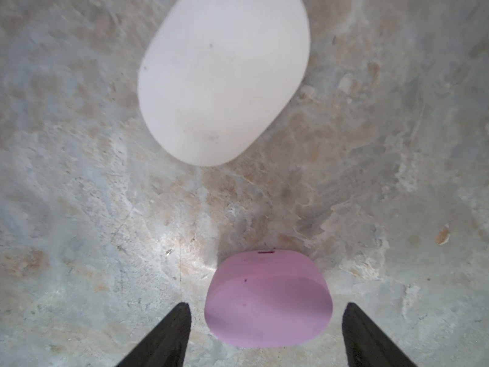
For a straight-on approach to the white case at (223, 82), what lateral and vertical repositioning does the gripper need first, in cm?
left by 1.4 and up by 8.8

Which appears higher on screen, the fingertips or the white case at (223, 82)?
the white case at (223, 82)

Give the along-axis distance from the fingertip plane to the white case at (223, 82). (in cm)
1.1

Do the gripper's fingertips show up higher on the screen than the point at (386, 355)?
yes

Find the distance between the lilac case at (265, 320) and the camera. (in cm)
9.2

